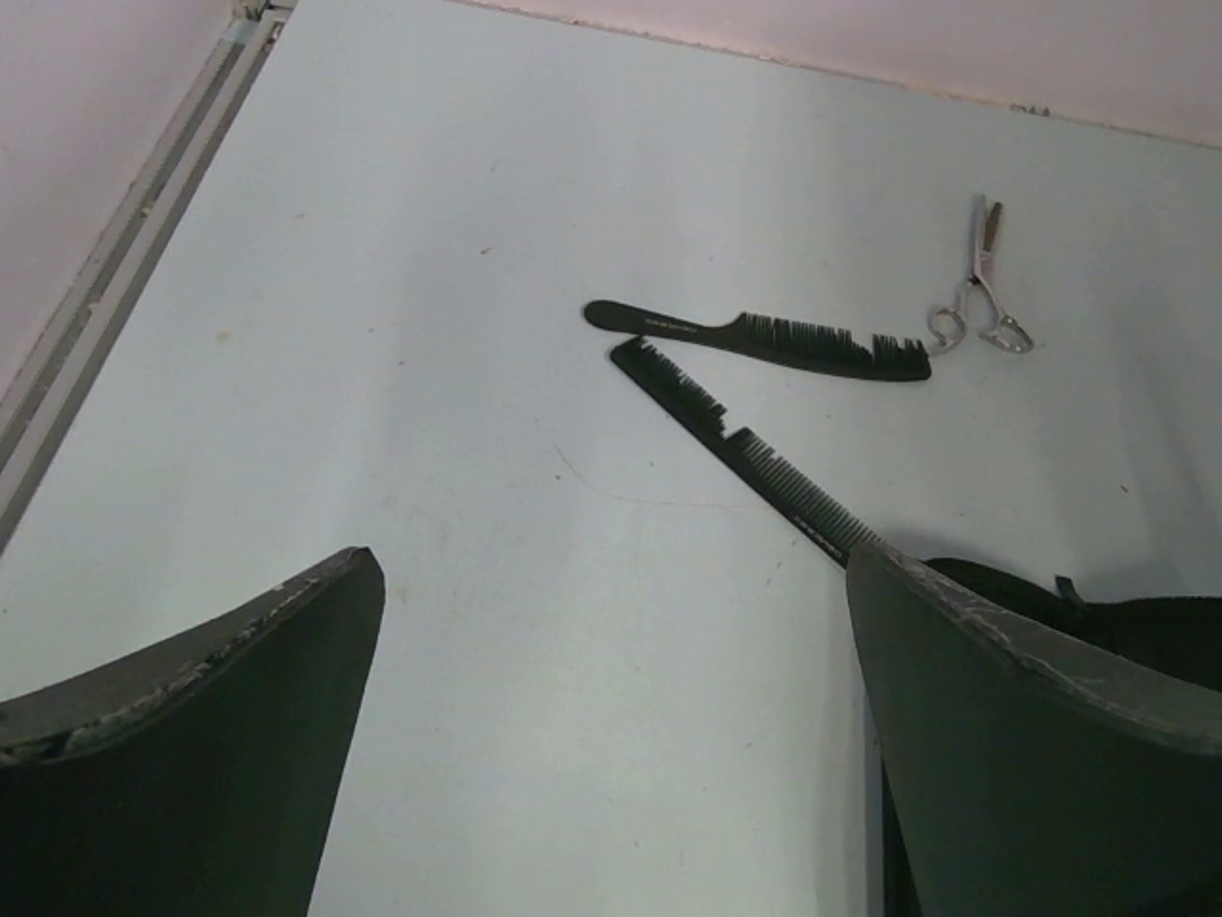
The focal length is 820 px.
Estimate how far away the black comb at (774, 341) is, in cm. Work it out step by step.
True size ≈ 20.7 cm
Edge pixels: (584, 312), (929, 366)
Size in the image = sqrt((929 - 584)^2 + (366 - 312)^2) = 349 px
Depth = focal length * true size / size in the image = 820 * 20.7 / 349 = 48.6 cm
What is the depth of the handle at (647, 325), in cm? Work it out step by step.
True size ≈ 6.6 cm
Edge pixels: (584, 309), (695, 337)
Size in the image = sqrt((695 - 584)^2 + (337 - 309)^2) = 114 px
Depth = focal length * true size / size in the image = 820 * 6.6 / 114 = 47.5 cm
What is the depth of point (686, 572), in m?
0.396
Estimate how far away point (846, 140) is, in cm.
59.5
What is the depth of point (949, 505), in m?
0.439
